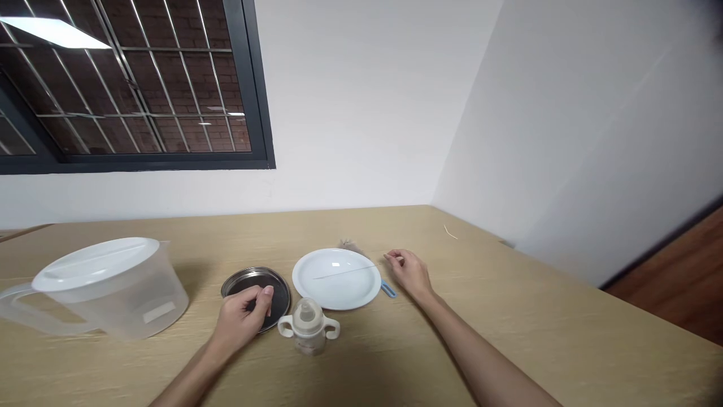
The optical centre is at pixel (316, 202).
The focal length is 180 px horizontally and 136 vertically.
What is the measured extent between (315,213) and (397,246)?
0.35 metres

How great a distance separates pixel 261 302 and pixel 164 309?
0.952 feet

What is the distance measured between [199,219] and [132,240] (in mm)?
373

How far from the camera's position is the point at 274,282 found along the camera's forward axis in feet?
1.61

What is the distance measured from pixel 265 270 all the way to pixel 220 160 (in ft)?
2.16

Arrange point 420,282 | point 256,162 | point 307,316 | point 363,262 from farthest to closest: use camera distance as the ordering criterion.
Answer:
point 256,162 → point 363,262 → point 420,282 → point 307,316

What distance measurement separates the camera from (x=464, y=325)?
0.968 ft

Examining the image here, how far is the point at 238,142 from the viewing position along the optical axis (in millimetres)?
1406

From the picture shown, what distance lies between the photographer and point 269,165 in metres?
0.79

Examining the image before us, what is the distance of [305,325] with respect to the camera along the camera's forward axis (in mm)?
255

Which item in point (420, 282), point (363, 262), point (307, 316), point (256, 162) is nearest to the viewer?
point (307, 316)

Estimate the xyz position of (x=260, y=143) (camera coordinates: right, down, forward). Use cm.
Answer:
(-24.2, -34.1, 75.8)

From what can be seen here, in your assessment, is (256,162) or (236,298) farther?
(256,162)

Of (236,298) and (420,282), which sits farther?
(420,282)

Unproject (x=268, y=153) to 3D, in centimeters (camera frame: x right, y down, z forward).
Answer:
(-21.1, -28.5, 77.1)

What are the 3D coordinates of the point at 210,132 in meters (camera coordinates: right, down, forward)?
(-0.883, -0.775, 1.462)

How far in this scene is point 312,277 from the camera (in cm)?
43.1

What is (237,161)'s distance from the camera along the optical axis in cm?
79.8

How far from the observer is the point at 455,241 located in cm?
62.7

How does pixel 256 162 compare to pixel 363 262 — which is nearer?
pixel 363 262

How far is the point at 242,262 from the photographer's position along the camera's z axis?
0.52m

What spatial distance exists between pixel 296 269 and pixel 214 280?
0.750 ft

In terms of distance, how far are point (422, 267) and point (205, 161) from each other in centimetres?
94.1
